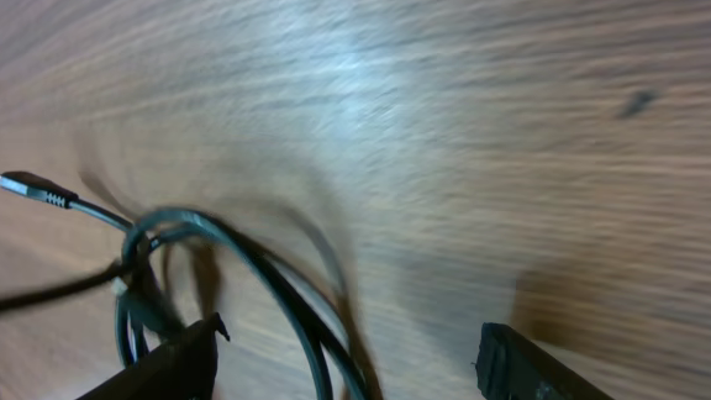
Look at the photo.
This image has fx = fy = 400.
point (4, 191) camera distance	321 mm
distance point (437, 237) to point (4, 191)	374 mm
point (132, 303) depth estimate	191 mm
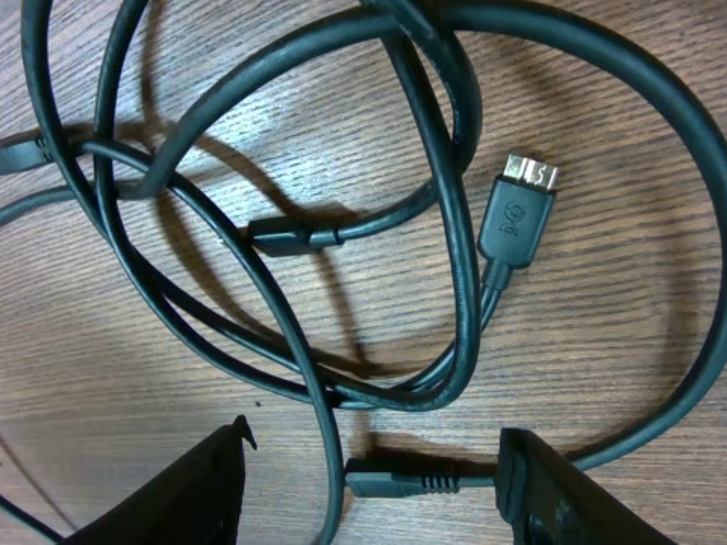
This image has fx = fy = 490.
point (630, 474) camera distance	140 mm
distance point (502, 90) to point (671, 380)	87 mm
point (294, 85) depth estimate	139 mm
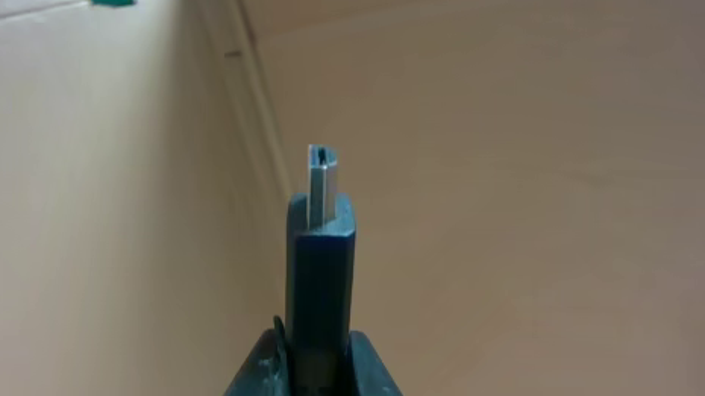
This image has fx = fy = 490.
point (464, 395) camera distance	564 mm
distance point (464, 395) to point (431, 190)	247 mm
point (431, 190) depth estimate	476 mm
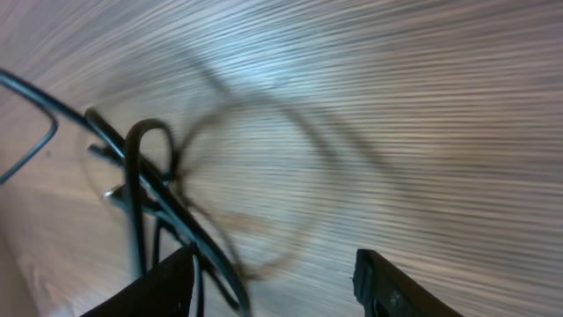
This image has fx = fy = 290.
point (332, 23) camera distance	117 mm
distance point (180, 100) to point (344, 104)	110 mm
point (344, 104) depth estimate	125 mm
